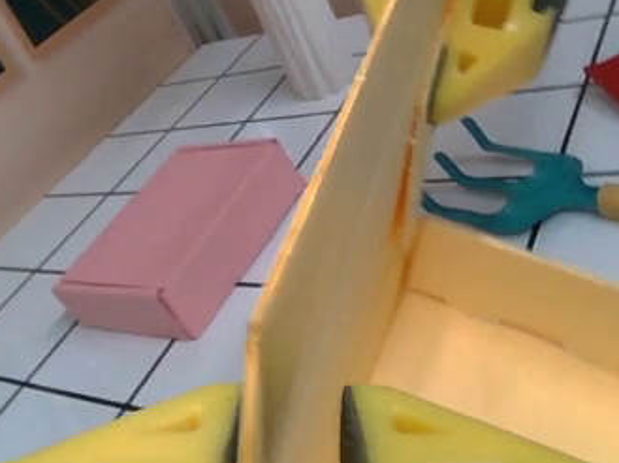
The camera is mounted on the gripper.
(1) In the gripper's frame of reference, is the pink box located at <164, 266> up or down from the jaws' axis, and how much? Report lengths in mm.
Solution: Move the gripper 192 mm down.
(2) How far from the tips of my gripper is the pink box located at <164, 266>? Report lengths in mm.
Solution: 368 mm in a straight line.
